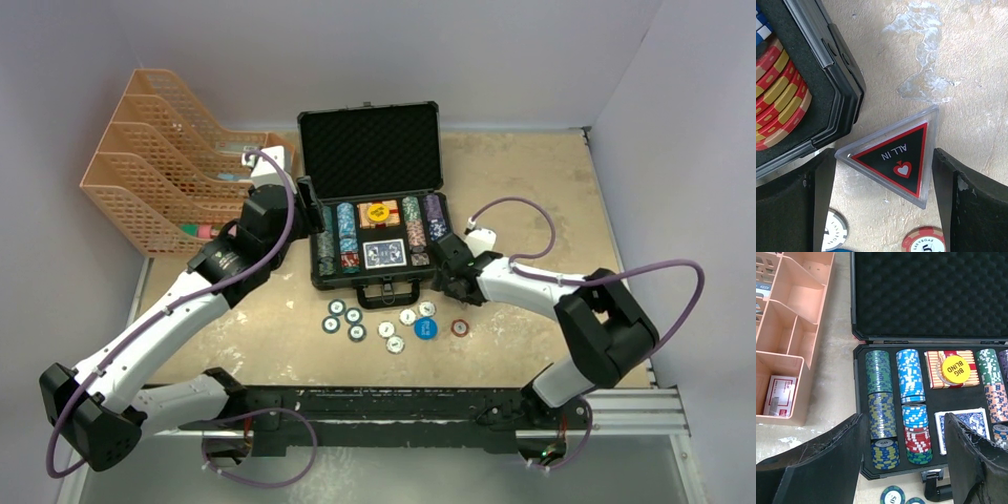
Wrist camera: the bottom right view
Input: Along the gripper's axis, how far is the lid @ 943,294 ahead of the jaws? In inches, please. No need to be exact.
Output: 12 in
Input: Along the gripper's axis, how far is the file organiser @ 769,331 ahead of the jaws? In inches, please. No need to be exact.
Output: 8 in
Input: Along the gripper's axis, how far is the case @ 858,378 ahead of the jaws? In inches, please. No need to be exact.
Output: 6 in
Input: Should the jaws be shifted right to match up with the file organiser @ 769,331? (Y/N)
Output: N
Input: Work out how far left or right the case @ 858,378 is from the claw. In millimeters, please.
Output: 82 mm left
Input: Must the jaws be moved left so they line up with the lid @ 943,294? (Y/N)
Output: N
